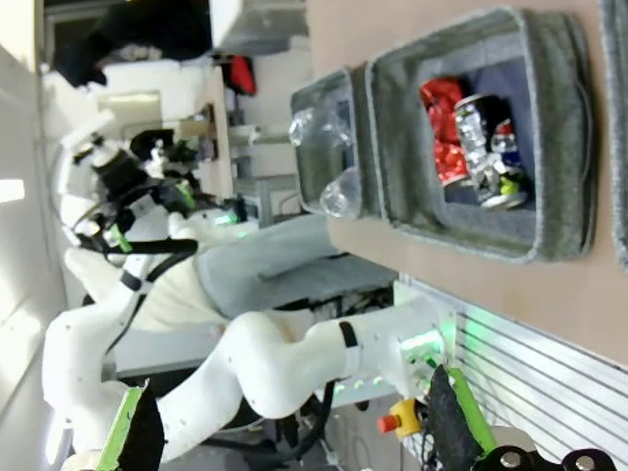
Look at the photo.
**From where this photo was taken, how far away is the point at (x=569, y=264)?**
44 centimeters

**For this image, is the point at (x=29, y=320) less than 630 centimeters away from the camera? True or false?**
True

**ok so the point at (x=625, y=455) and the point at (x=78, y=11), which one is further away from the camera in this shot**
The point at (x=78, y=11)

